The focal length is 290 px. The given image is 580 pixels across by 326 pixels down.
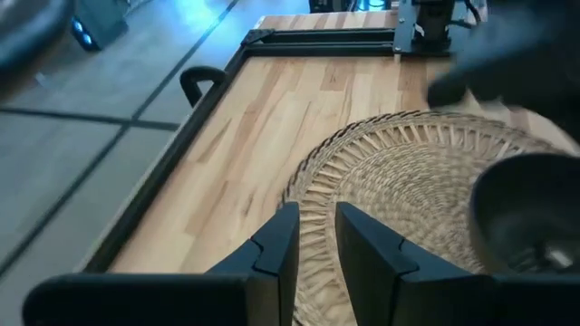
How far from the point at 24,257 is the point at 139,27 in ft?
8.65

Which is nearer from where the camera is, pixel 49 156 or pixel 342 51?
pixel 342 51

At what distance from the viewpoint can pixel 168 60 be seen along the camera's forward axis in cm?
259.3

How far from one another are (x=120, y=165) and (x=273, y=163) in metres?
1.69

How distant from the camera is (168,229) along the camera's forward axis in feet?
1.28

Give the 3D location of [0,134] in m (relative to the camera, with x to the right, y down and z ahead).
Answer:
(-2.258, -0.244, 2.251)

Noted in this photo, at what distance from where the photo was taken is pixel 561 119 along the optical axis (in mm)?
184

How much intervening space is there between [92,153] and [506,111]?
7.169 feet

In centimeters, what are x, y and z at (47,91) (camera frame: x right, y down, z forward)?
(-218.6, -67.1, 259.3)

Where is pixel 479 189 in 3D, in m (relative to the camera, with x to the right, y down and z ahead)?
(0.169, 0.021, 0.262)

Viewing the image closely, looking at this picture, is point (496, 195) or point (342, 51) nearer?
point (496, 195)

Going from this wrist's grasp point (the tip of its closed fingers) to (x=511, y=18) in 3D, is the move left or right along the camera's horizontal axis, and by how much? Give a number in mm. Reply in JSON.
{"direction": "right", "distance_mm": 100}

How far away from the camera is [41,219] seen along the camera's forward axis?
62.69 inches

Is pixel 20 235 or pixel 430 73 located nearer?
pixel 430 73

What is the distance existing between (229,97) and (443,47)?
391mm

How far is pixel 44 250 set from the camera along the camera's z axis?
144.7 cm

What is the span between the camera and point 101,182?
170.8cm

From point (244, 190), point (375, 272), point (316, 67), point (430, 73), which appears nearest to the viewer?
point (375, 272)

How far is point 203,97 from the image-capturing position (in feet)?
1.79

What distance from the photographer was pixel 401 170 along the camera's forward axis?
0.38 m

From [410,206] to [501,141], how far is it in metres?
0.16

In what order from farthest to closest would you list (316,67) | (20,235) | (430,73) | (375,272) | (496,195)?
(20,235)
(316,67)
(430,73)
(496,195)
(375,272)

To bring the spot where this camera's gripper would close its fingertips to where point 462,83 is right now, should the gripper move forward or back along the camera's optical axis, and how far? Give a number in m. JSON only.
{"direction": "forward", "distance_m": 0.102}

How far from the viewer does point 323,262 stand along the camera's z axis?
32.3 cm

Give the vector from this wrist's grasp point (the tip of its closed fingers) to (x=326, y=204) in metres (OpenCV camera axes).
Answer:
(0.033, 0.029, 0.259)

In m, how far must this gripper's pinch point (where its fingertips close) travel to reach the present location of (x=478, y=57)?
0.12

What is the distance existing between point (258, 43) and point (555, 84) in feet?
1.84
